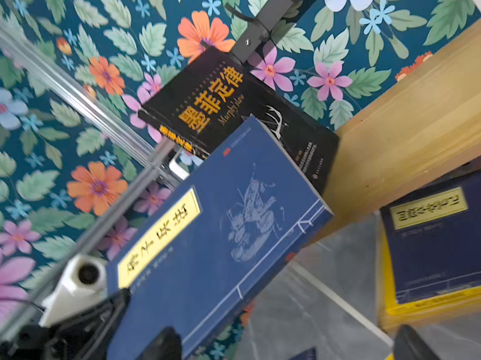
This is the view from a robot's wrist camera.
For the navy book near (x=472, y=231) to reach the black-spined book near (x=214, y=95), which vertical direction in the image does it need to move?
up

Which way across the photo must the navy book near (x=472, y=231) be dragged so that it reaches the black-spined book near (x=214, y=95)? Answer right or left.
left

